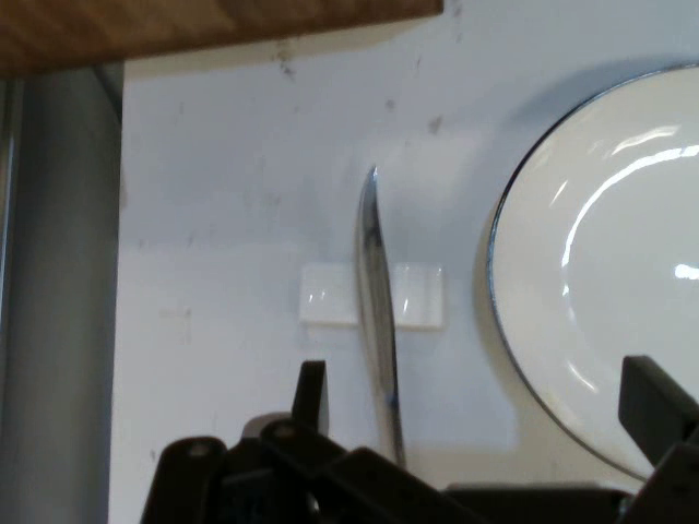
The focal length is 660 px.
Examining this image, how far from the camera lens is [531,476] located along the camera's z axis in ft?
1.02

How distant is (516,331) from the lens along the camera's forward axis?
29.5cm

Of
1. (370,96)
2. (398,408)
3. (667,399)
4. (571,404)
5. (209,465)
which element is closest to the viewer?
(209,465)

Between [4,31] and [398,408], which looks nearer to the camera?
[398,408]

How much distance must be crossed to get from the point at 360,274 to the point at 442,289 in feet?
0.14

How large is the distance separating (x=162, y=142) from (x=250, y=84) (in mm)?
63

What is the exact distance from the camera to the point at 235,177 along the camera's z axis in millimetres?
374

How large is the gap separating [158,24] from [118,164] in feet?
0.29

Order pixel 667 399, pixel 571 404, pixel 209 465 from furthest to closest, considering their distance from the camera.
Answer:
pixel 571 404 > pixel 667 399 > pixel 209 465

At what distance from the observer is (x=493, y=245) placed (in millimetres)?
298

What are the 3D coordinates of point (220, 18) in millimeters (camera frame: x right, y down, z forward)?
(-70, -131, 357)

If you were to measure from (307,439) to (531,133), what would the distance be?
0.830 ft

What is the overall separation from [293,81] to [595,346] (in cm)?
21.3

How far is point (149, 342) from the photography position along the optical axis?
37.2cm

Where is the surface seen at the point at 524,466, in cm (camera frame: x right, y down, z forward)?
(8.2, 9.6, 31.1)

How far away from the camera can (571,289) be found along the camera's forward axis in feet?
1.02

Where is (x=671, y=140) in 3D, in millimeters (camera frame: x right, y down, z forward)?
(147, -56, 306)

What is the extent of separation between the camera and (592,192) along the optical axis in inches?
12.29

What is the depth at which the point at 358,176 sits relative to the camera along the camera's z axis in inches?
13.97

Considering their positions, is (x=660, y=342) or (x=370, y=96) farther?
(x=370, y=96)

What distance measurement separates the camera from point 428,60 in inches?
13.94

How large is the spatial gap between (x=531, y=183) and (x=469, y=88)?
70 mm

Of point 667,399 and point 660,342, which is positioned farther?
point 660,342
